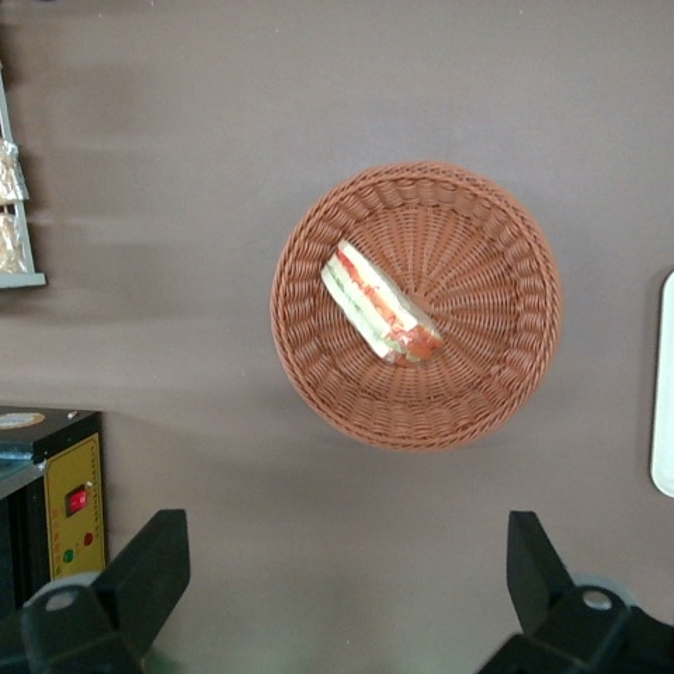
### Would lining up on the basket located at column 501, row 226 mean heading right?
yes

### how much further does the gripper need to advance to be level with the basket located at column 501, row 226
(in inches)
16.2 inches or so.

